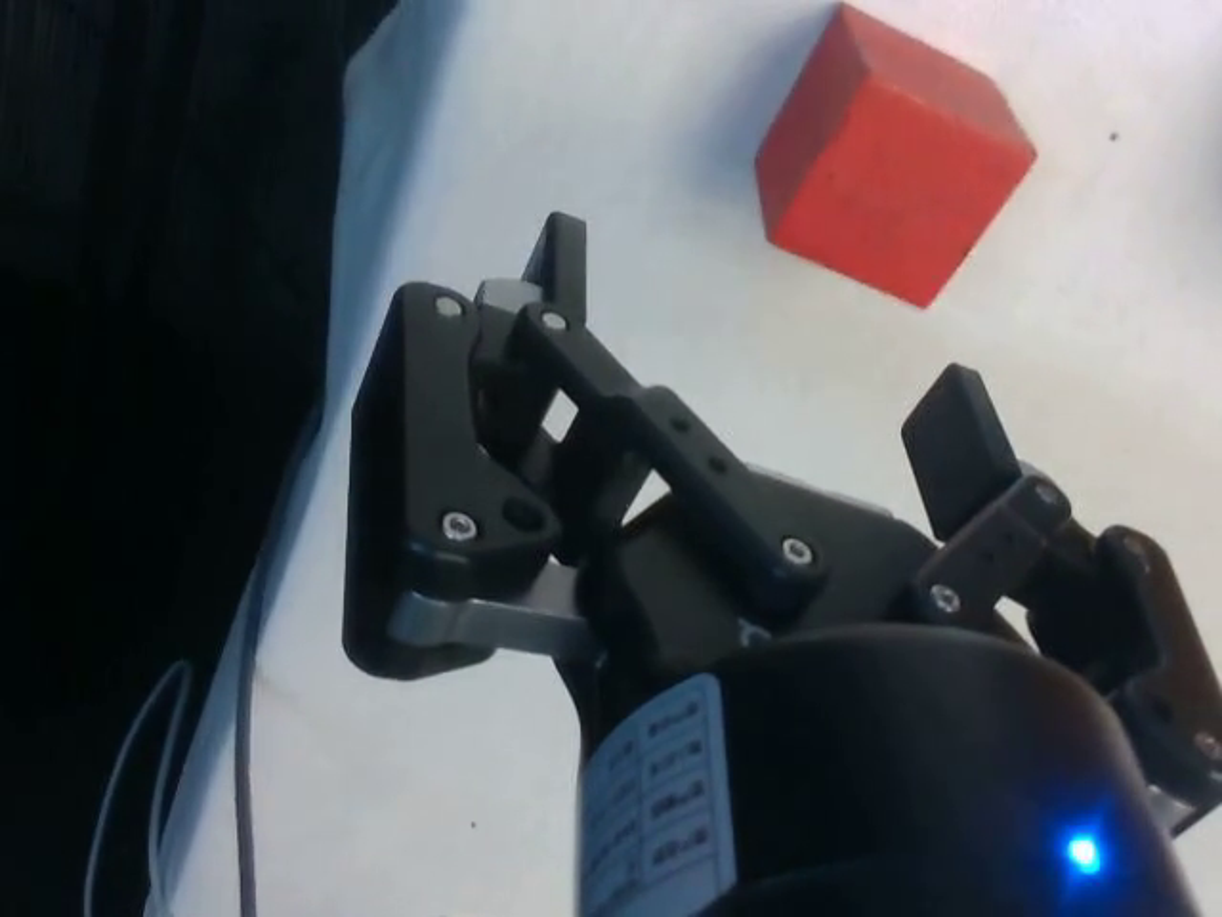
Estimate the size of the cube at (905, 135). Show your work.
Actual span ≈ 6.5 cm
Edges: (836, 267), (948, 56)
Apparent span = sqrt((948 - 836)^2 + (267 - 56)^2) = 239 px
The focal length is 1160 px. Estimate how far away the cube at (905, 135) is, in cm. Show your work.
Distance from the camera = focal length * actual span / apparent span = 1160 * 6.5 / 239 = 31.5 cm
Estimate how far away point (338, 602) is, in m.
0.472
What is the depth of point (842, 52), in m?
0.298
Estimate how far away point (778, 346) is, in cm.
38.4
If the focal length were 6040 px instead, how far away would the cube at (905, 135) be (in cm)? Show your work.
Distance from the camera = focal length * actual span / apparent span = 6040 * 6.5 / 239 = 164.3 cm
